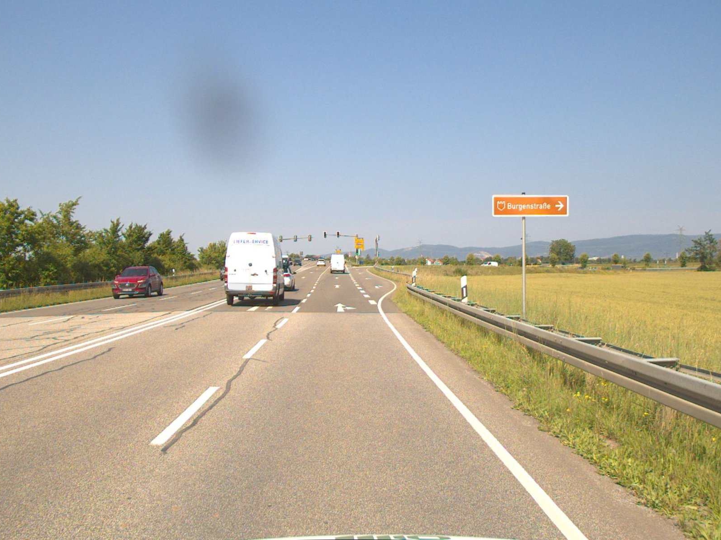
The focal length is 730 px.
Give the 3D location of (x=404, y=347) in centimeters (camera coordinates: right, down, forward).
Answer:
(87, 144, 1422)

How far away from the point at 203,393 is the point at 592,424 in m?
4.58

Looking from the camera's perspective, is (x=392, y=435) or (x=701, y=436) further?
(x=392, y=435)

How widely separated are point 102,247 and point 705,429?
196 ft

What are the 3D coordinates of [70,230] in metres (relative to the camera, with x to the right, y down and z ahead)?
(-20.06, -2.61, 50.05)

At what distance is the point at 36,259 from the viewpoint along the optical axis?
141ft

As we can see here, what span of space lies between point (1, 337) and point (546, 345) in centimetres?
1249

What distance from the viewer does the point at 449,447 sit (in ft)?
20.9

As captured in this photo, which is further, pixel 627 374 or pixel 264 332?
pixel 264 332

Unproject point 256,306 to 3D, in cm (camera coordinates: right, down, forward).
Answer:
(-390, 129, 2723)

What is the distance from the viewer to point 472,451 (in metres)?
6.22

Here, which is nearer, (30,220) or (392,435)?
(392,435)

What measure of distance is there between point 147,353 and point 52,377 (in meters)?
2.88

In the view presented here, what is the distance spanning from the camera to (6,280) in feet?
134

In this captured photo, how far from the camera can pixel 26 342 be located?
47.7 ft

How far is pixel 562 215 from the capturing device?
46.8 feet

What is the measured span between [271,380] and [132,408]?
95.3 inches

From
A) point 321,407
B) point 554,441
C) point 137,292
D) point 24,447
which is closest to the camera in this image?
point 24,447

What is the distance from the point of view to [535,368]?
932 centimetres

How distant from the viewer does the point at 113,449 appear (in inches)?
242

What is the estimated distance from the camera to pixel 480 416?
7672mm

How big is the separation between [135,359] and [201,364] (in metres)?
1.22

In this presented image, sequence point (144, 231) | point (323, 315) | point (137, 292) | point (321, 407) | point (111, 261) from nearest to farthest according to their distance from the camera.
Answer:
1. point (321, 407)
2. point (323, 315)
3. point (137, 292)
4. point (111, 261)
5. point (144, 231)
